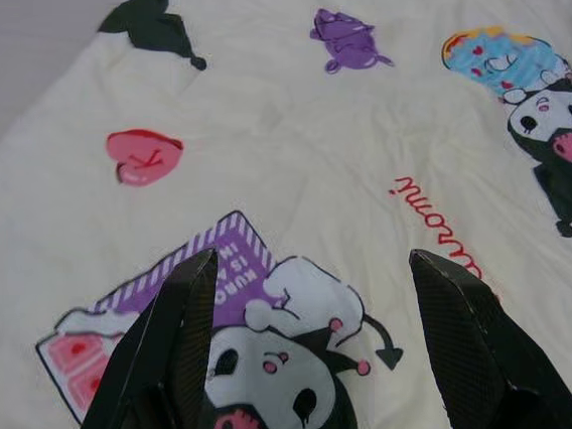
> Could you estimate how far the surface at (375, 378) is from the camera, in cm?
31.6 cm, roughly.
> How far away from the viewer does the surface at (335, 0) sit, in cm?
I'd estimate 55.4 cm.
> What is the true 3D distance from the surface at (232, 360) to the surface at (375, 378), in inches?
About 4.3 in.
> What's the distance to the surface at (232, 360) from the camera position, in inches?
I'd estimate 12.0 in.
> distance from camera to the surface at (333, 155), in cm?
The camera is 41.5 cm from the surface at (333, 155).
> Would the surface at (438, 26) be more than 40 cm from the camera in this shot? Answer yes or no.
Yes.
